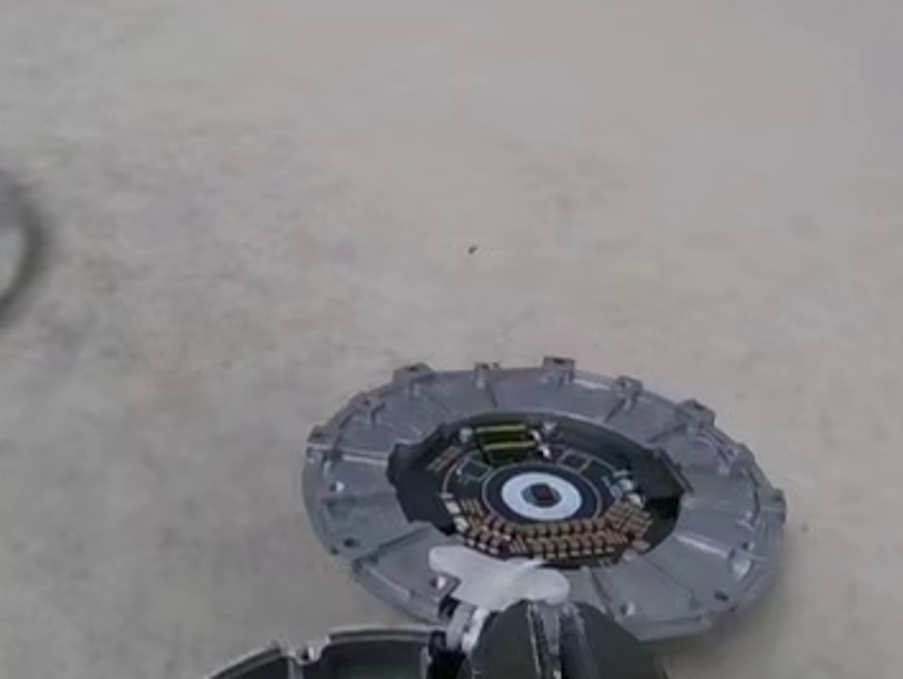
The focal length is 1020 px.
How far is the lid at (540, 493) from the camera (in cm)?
15.4
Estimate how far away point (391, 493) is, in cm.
14.9
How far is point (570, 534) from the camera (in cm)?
14.7
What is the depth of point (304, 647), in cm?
12.1
